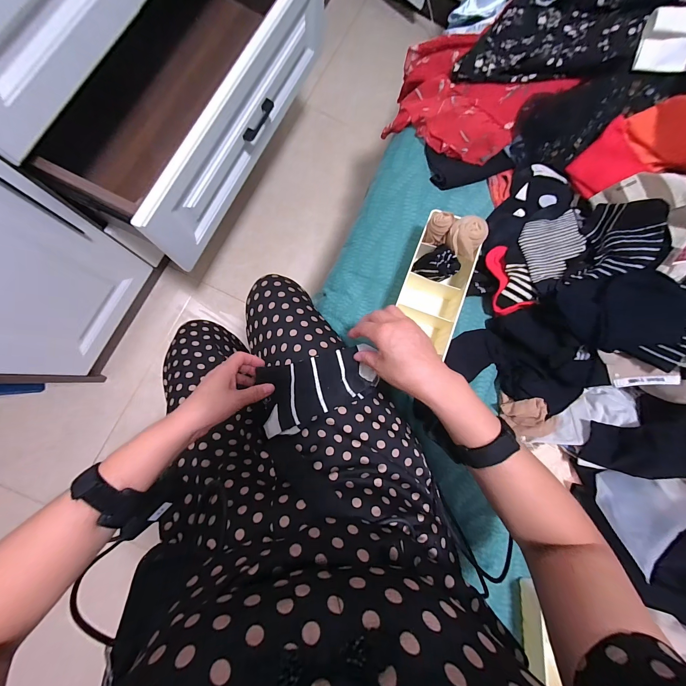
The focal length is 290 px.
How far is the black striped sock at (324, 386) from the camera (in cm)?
40.1
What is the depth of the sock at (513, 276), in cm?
48.1
